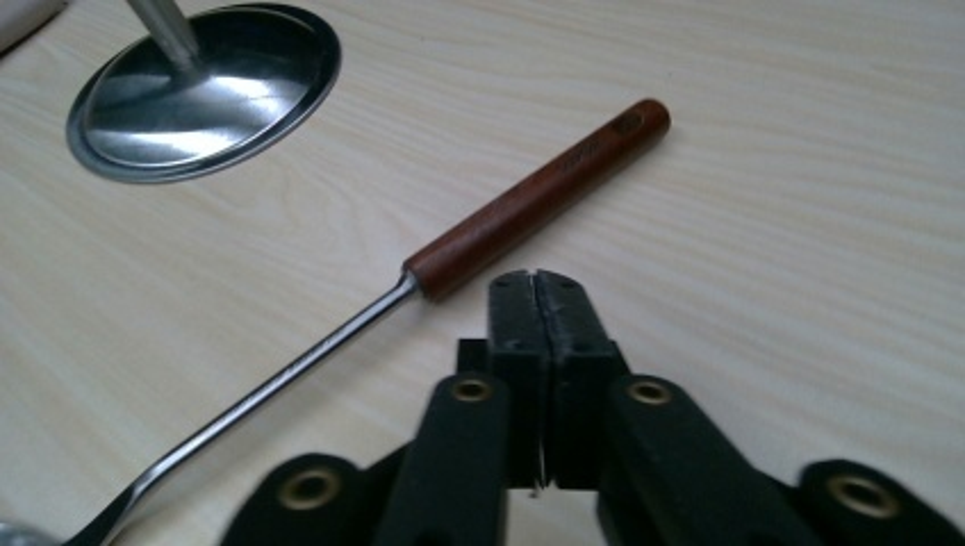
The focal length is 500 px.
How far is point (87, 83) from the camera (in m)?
0.279
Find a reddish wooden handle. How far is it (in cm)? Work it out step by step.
Pixel: (504, 221)
Opposite edges: (528, 178), (554, 215)
Apparent size = √((554 − 528)² + (215 − 178)²) = 45 px
Physical size ≈ 1.7 cm
Depth = focal length × physical size / apparent size = 500 × 1.7 / 45 = 18.9 cm
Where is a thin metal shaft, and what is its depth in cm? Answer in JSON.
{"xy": [192, 444], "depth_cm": 15.4}
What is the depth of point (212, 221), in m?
0.214
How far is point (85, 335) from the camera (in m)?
0.189
